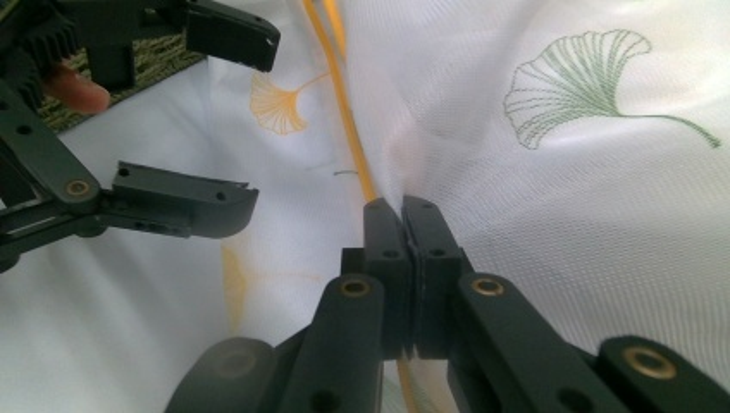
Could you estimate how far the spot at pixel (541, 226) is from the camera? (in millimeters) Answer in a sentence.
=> The estimated depth of the spot at pixel (541, 226) from the camera is 172mm.
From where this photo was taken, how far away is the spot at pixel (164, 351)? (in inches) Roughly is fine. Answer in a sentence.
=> The spot at pixel (164, 351) is at a depth of 7in.
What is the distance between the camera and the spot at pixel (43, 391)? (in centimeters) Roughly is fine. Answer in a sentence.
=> The camera sees the spot at pixel (43, 391) at a depth of 16cm.
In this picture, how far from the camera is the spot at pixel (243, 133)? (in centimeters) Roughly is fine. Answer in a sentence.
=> The z-distance from the camera to the spot at pixel (243, 133) is 23cm.
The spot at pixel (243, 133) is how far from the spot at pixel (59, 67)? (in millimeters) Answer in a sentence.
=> The distance from the spot at pixel (59, 67) to the spot at pixel (243, 133) is 100mm.
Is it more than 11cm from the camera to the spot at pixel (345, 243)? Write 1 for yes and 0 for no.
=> 1
